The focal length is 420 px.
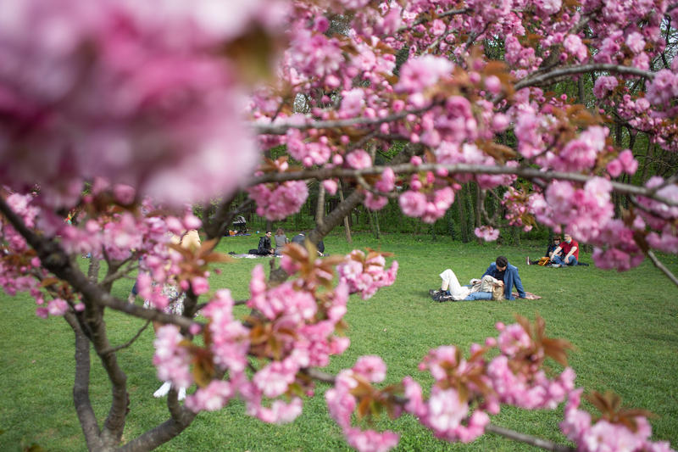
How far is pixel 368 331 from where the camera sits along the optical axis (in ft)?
23.4

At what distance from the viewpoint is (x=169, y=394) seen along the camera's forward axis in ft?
7.21

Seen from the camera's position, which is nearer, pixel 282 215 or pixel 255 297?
pixel 255 297

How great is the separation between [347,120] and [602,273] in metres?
13.7

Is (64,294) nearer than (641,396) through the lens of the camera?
Yes

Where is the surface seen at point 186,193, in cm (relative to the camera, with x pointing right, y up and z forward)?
(-15, 3, 42)

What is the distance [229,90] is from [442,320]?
25.6 ft

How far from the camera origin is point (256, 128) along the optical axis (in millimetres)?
1252

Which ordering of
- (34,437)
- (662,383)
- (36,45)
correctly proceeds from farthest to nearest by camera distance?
(662,383) → (34,437) → (36,45)

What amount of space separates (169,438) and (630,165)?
254cm

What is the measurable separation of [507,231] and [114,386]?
22484 mm

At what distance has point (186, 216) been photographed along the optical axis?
202 centimetres

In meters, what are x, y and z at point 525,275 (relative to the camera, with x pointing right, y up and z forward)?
(5.49, -1.45, 12.37)

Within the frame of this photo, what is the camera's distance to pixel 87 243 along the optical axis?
1.15m

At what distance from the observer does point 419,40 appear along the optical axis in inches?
148

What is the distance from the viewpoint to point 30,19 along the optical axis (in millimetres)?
374

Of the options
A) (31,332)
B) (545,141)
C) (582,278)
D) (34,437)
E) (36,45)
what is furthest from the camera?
(582,278)

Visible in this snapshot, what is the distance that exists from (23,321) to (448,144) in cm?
915

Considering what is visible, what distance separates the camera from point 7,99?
40cm

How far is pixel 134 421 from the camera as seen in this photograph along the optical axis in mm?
4477

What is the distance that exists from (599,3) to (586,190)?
2.01 m

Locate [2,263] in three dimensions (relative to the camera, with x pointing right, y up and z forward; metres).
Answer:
(-1.61, -0.18, 2.01)

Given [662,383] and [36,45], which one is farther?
[662,383]
